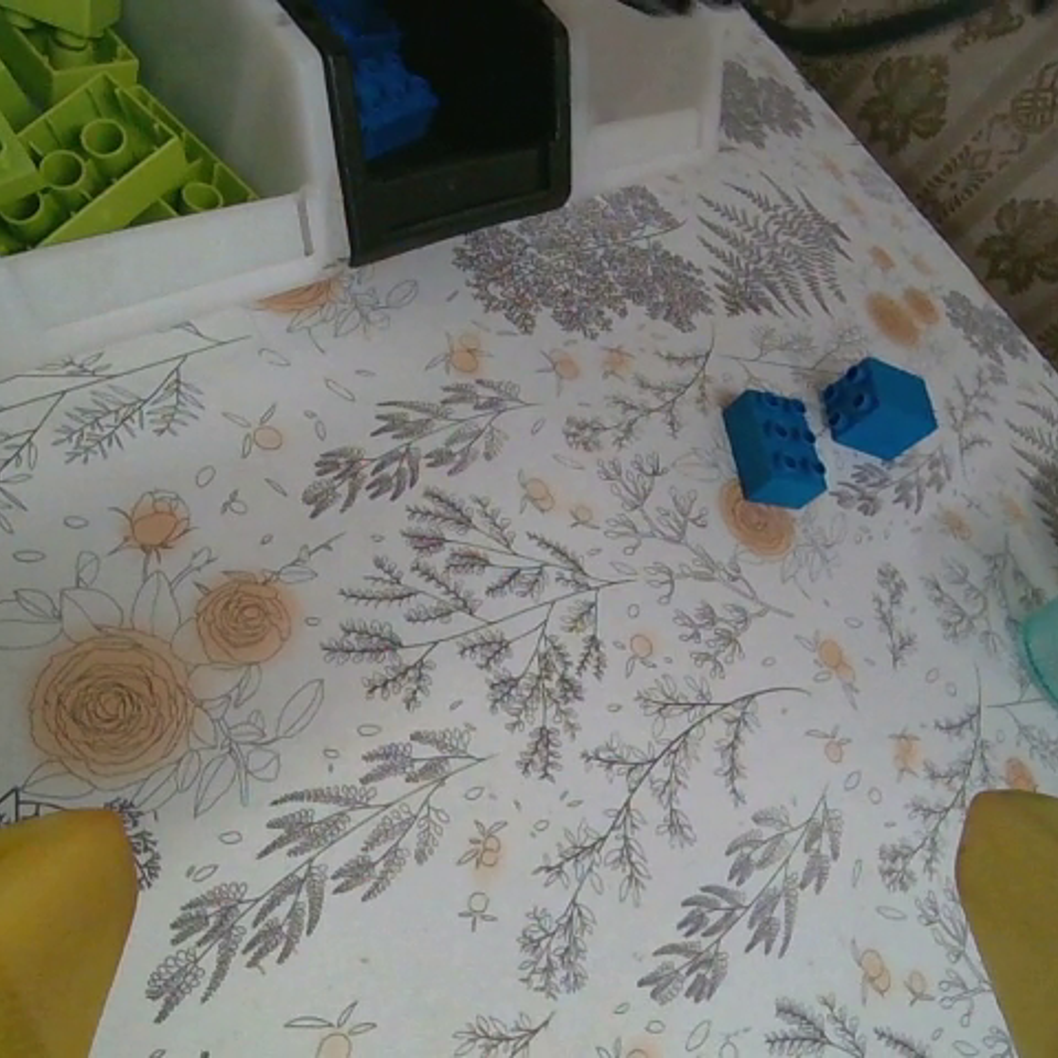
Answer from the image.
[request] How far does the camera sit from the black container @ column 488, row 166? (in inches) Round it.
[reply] Roughly 13 inches from the viewpoint.
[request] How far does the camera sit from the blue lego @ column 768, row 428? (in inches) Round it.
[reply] Roughly 15 inches from the viewpoint.
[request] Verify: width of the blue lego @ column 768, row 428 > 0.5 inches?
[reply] yes
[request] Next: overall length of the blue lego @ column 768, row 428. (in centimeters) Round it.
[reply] Maybe 5 centimeters.
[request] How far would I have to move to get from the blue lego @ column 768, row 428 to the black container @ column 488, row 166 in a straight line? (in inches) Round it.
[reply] About 6 inches apart.
